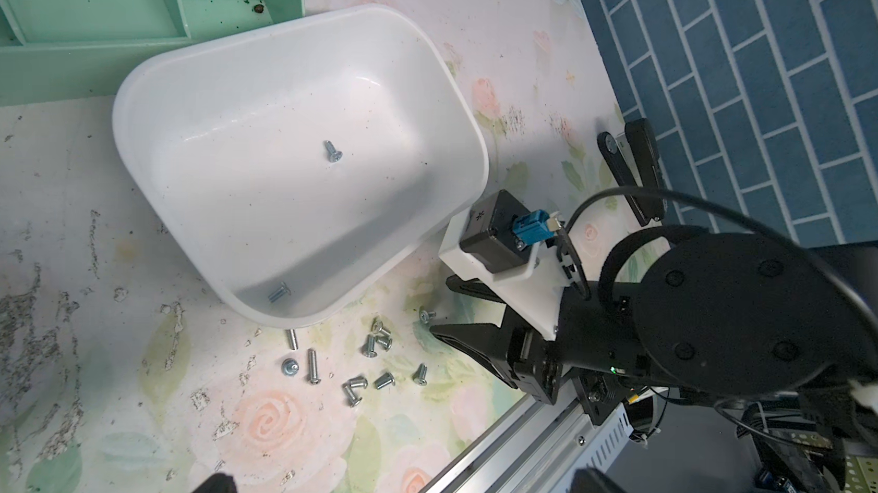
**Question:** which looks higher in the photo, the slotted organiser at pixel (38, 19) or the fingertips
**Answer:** the slotted organiser at pixel (38, 19)

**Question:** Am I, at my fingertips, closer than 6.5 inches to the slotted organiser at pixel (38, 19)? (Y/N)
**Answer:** N

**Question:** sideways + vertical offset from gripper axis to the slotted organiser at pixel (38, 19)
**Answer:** 8.0 inches left; 4.7 inches up

